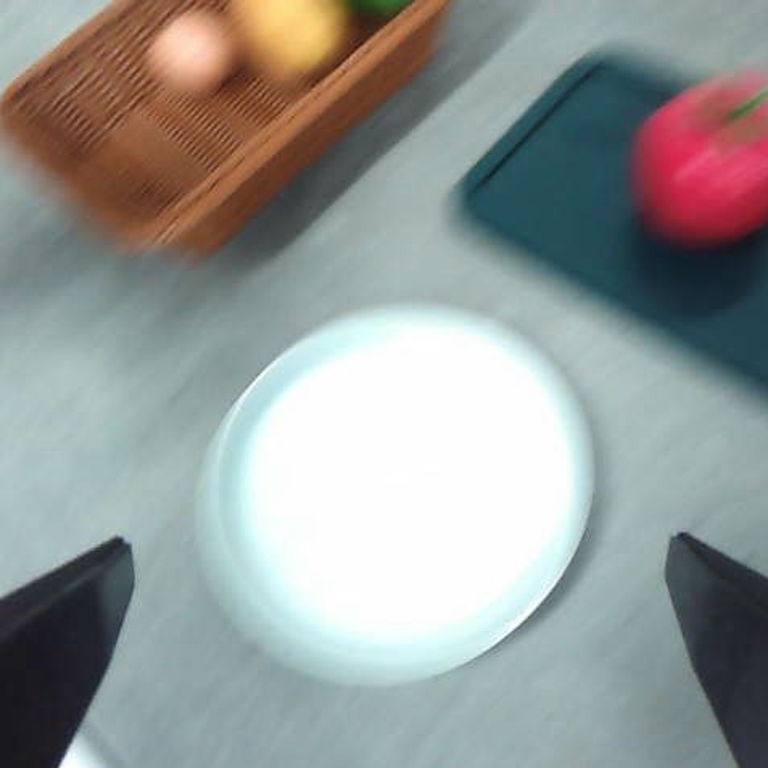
Q: Hey, the place where the white plate at pixel (398, 475) is: how would the brown wicker basket at pixel (166, 168) have to move to get there, in the camera's left/right, up/down and forward/back?
Options: left: 0.155 m; down: 0.191 m; back: 0.119 m | left: 0.155 m; up: 0.191 m; back: 0.119 m | right: 0.155 m; down: 0.191 m; back: 0.119 m | right: 0.155 m; up: 0.191 m; back: 0.119 m
A: right: 0.155 m; down: 0.191 m; back: 0.119 m
Q: To get the brown wicker basket at pixel (166, 168) over to the tomato at pixel (725, 152), would it have to go right or left in the image?
Options: right | left
A: right
Q: For moving the white plate at pixel (398, 475) to the tomato at pixel (725, 152), state the direction in the image: up or down.
Options: down | up
A: up
Q: Would you say the white plate at pixel (398, 475) is narrower than 0.08 m?
Options: Yes | No
A: No
